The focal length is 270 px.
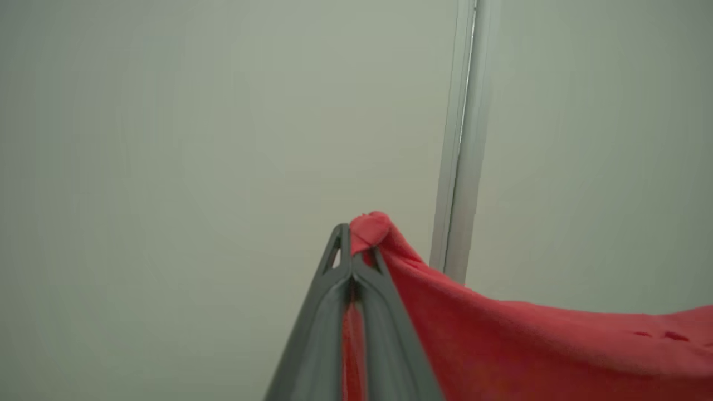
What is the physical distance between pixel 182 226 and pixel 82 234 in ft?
0.49

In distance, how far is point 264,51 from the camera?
405 mm

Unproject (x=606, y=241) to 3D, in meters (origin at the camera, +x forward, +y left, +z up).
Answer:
(0.521, -0.484, -0.060)

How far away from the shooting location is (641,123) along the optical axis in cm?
48.4

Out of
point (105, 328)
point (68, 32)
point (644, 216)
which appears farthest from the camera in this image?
point (644, 216)

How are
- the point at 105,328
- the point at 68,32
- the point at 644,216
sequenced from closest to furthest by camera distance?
the point at 68,32, the point at 105,328, the point at 644,216

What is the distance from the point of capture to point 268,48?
40.5 cm

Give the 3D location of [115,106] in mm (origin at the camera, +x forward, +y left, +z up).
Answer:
(389, 369, 158)

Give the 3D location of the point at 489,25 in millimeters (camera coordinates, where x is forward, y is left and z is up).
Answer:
(440, -214, 308)

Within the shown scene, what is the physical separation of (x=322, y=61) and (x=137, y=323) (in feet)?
1.70

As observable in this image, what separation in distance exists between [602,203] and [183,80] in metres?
0.76

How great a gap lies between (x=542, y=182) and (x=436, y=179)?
0.645 feet

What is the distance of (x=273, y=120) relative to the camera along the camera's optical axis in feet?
1.41

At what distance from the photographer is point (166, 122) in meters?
0.41

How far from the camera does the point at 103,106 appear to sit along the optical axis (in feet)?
1.26

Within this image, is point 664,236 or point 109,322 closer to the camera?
point 109,322

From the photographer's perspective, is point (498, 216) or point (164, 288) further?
point (498, 216)

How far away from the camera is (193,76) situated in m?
0.40

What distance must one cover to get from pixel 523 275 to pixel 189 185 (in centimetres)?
61.1

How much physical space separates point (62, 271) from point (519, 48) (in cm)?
82.5

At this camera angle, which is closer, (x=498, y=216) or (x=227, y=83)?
(x=227, y=83)

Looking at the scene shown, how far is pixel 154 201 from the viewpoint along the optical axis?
16.27 inches

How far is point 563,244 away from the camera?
1.685 ft
